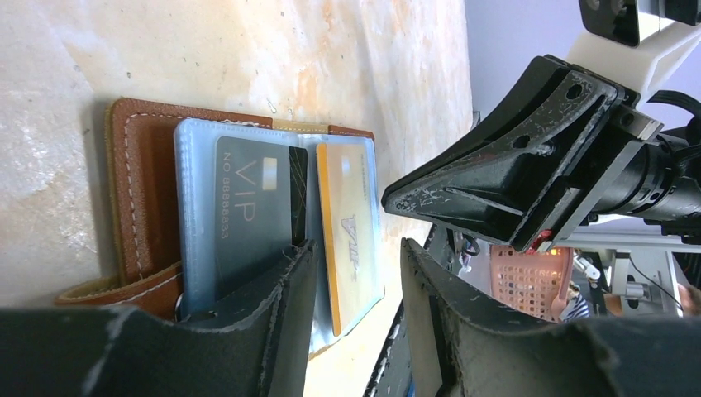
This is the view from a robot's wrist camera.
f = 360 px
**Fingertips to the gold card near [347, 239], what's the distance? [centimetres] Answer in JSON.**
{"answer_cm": 2.1}

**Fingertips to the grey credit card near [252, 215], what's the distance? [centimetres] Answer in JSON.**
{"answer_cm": 5.3}

